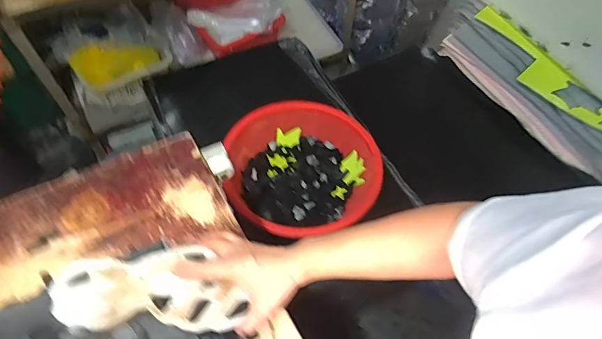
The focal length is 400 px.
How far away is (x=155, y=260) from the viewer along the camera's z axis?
51.4cm

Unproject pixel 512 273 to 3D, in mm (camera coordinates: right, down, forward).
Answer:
(145, 71, 278)

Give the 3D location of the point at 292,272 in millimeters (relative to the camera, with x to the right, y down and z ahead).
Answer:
(-9, 118, 465)

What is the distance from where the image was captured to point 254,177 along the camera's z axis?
3.543 feet

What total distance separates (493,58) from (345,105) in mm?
648

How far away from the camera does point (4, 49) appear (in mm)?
1343

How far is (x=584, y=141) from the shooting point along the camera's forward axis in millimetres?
1276

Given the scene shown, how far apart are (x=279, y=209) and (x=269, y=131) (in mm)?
250

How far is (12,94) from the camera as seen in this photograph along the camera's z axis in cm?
155.1

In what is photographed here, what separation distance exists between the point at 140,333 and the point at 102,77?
1231 mm

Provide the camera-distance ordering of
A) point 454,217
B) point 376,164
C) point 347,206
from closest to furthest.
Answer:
point 454,217 → point 376,164 → point 347,206

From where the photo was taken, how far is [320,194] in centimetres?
106.2

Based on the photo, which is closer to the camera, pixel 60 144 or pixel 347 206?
pixel 347 206

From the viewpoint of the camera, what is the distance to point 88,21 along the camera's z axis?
1.490 m

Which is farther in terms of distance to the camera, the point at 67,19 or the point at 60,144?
the point at 60,144

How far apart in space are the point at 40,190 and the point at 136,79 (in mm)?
1014

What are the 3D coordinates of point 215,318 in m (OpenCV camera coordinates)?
(-0.100, 0.175, 0.475)

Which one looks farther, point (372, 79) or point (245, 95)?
point (372, 79)

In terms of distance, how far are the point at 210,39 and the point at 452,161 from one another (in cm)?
110.4

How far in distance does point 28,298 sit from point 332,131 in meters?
0.799

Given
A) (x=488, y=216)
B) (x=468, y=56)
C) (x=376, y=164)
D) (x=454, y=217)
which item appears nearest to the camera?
(x=488, y=216)

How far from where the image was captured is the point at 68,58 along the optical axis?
1430 millimetres

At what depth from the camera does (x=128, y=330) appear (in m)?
0.486
